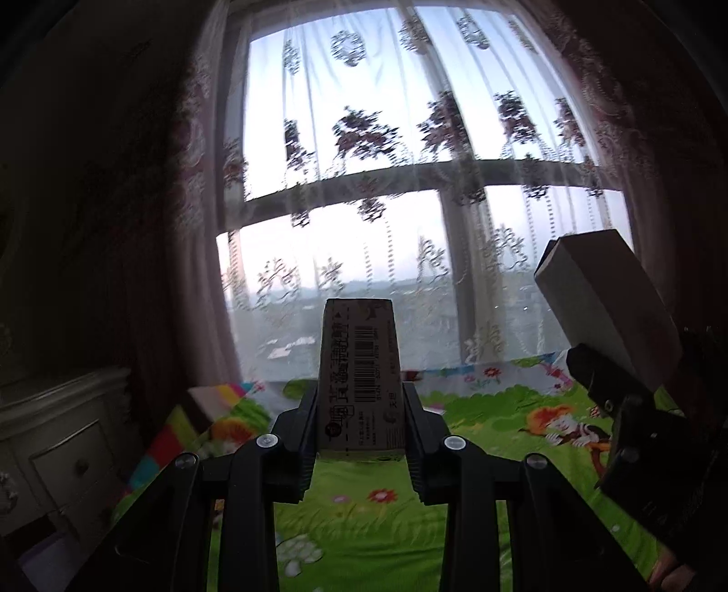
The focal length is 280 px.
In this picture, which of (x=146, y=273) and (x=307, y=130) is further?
(x=307, y=130)

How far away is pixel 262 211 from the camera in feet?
2.373

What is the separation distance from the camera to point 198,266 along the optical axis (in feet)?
1.770

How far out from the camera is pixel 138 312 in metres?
0.473

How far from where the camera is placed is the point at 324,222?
2.286 ft

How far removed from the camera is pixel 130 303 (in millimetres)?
469

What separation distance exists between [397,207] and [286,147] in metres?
0.367

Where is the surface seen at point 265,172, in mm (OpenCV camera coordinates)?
(-267, -404, 700)

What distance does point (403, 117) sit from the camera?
630 millimetres

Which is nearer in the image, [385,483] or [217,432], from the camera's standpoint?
[385,483]

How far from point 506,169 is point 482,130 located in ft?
0.426

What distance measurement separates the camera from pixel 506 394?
550 millimetres

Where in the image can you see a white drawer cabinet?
(59,456)

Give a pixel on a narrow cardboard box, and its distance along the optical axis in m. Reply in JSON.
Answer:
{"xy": [360, 364], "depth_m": 0.114}

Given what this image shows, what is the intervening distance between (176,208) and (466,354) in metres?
0.804

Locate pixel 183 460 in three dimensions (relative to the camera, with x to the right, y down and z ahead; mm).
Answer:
(-53, 44, 64)

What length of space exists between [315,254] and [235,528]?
2.322ft

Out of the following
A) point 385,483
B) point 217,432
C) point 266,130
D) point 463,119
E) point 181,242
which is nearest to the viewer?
point 385,483

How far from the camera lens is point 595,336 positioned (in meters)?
0.093

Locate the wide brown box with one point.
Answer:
[605, 301]

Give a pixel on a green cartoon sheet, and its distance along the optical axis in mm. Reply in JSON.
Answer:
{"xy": [364, 524], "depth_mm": 274}
